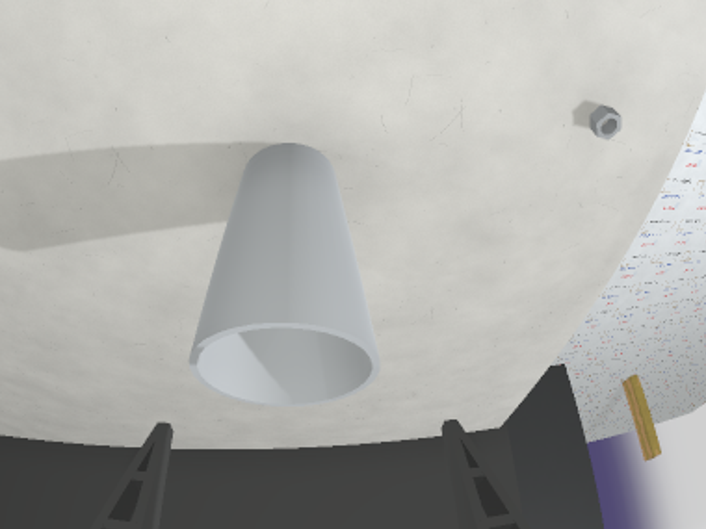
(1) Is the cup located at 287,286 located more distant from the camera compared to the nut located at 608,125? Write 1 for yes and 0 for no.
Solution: 0
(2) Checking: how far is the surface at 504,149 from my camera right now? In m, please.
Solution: Somewhere near 0.213 metres.
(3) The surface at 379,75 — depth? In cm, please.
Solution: 17.8 centimetres or so.
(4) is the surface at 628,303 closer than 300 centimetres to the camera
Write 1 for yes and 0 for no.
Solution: 1
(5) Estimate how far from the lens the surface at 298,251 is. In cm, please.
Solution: I'd say 14.7 centimetres.
